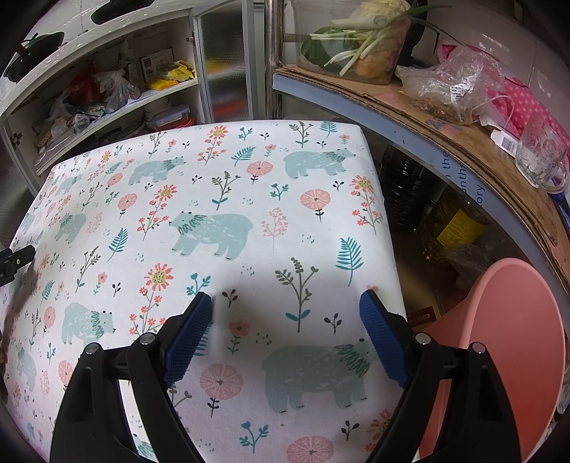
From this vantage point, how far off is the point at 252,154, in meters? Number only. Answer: 0.202
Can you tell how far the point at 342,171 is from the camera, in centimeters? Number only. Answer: 18.0
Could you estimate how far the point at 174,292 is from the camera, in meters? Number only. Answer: 0.123
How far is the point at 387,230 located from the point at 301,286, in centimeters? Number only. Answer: 7.7
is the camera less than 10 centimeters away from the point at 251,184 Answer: no
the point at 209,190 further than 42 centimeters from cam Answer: no
